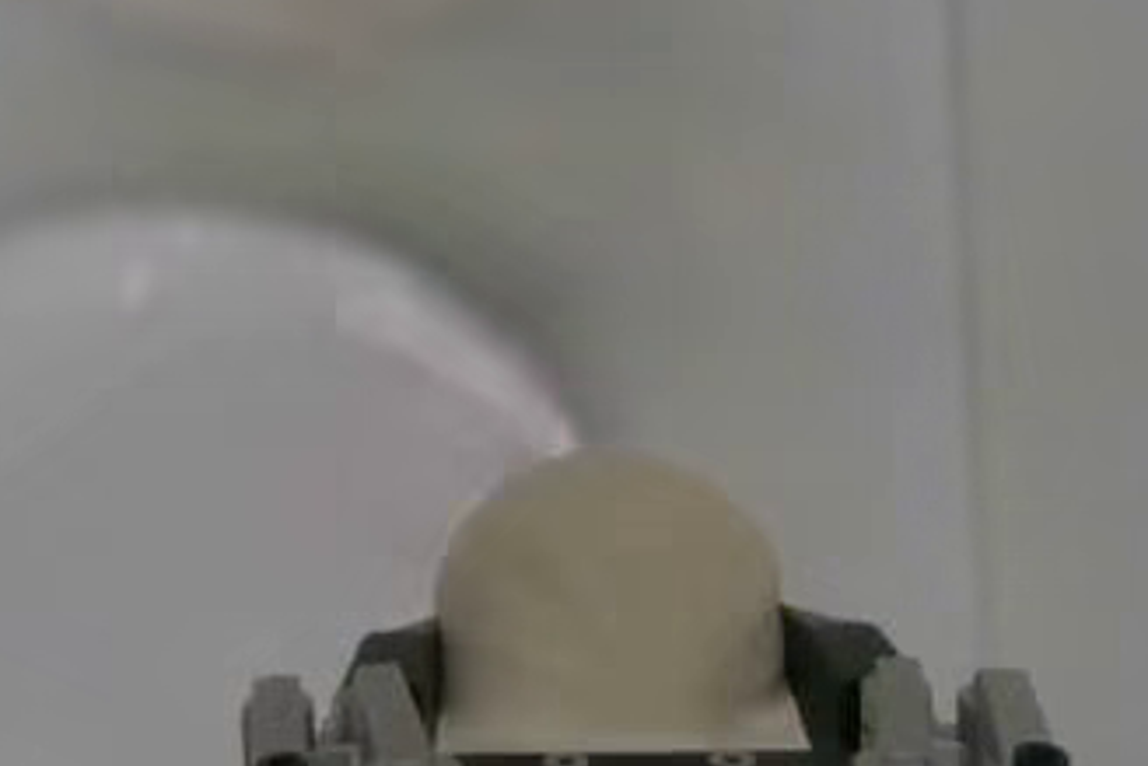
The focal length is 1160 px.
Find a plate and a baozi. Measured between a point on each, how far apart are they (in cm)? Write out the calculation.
Plate: pixel (36, 592), depth ≈ 37.6 cm
Baozi: pixel (607, 596), depth ≈ 21.5 cm
Offset across the image ≈ 18.4 cm
Depth offset = 37.6 - 21.5 = 16.1 cm
Straight-line distance = √(offset across the image² + depth offset²) = √(18.4² + 16.1²) = 24.4 cm
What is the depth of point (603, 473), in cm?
22.9
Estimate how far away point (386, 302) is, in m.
0.412
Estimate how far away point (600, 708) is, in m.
0.204
